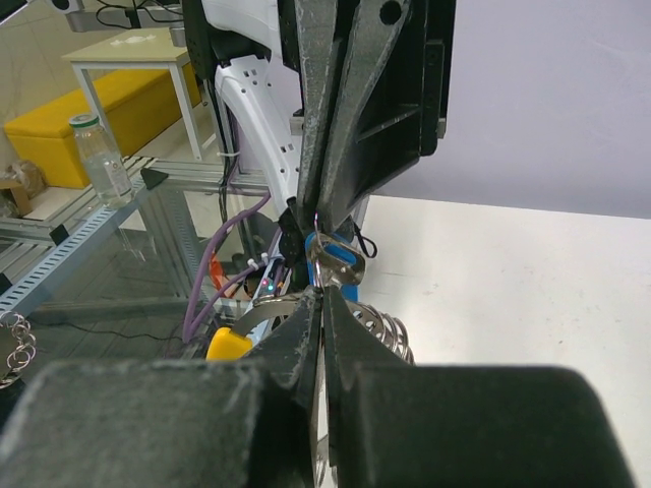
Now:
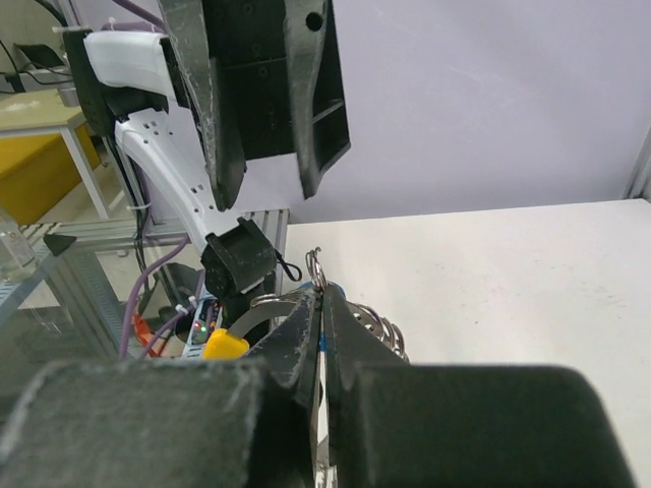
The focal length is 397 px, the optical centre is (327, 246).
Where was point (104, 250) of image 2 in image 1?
[191, 190]
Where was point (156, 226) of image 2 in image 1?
[241, 175]
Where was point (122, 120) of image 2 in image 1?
[224, 65]
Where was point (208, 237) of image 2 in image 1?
[289, 200]
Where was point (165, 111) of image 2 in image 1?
[267, 59]
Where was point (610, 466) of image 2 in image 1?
on the gripper
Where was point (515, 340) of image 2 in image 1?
[603, 371]
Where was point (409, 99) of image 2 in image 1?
[532, 75]
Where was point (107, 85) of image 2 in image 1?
[214, 27]
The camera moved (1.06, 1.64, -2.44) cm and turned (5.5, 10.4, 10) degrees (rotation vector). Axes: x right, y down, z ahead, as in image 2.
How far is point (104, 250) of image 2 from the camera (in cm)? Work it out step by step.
Same point in image 1: (191, 190)
Lens distortion: small
Without the rotation = (191, 190) rotated by (-5.5, -10.4, -10) degrees = (100, 258)
Disparity in y = 258 − 250 = 8 px, too small to triangulate
Depth by eye ≈ 81.0 cm
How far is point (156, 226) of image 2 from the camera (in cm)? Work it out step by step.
Same point in image 1: (241, 175)
Lens distortion: small
Without the rotation = (241, 175) rotated by (-5.5, -10.4, -10) degrees = (155, 234)
Disparity in y = 234 − 226 = 8 px, too small to triangulate
Depth by eye ≈ 80.7 cm
